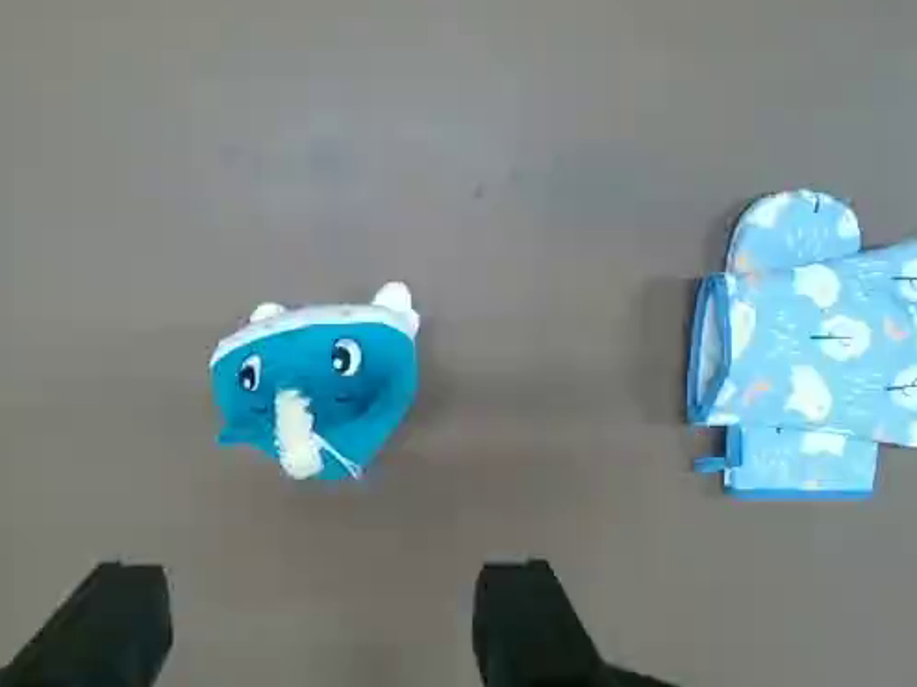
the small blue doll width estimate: 13.5 cm
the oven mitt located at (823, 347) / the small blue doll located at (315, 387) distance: 43.2 cm
